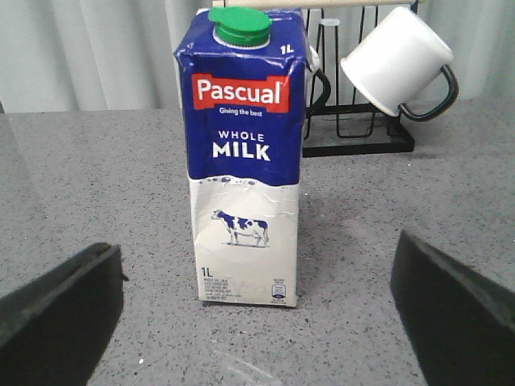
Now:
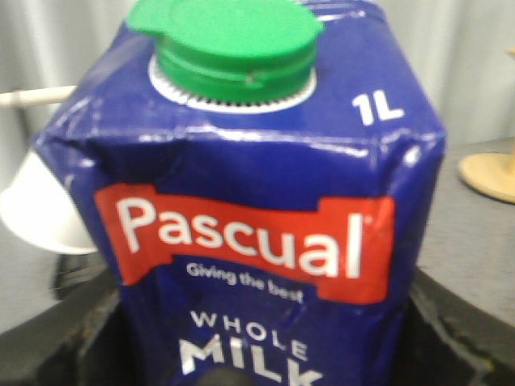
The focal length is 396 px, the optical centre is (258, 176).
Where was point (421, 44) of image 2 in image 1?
out of view
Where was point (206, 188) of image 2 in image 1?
moved
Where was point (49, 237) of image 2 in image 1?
hidden
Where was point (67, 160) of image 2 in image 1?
moved
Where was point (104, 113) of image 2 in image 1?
moved
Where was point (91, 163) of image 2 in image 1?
moved
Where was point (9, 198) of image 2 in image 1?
hidden
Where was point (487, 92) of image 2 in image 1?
out of view
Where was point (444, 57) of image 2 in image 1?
out of view
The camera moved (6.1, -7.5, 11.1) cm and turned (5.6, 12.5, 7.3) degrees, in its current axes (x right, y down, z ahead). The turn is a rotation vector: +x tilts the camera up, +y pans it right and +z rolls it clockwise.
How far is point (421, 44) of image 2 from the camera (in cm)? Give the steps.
Match in image 1: out of view, so can't triangulate
Depth by eye: about 56.6 cm
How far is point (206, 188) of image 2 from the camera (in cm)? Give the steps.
Match in image 1: it moved, so can't triangulate
Depth by eye: about 6.3 cm
